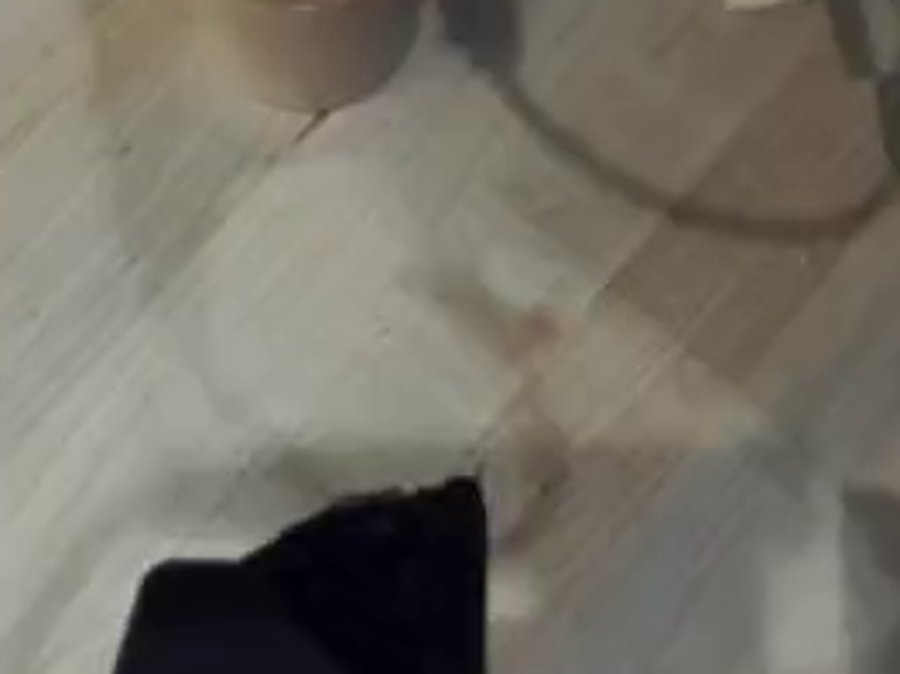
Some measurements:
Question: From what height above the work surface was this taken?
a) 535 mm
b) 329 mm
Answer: b) 329 mm

